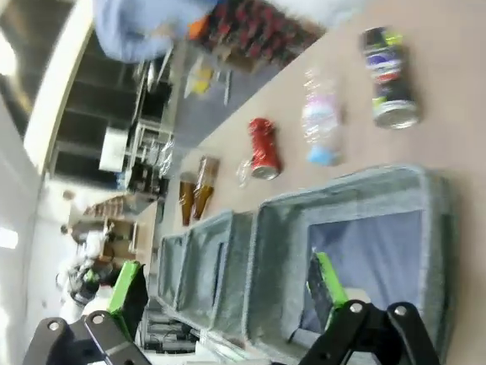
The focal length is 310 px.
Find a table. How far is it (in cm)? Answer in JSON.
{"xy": [448, 40], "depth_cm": 26.4}
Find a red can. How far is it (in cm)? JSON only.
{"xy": [262, 147], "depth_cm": 58.4}
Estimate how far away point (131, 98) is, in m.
5.548
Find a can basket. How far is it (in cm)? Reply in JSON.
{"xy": [353, 185], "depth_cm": 30.6}
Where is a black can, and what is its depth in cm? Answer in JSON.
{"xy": [387, 78], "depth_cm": 31.0}
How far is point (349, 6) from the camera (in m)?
0.611
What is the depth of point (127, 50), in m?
1.429
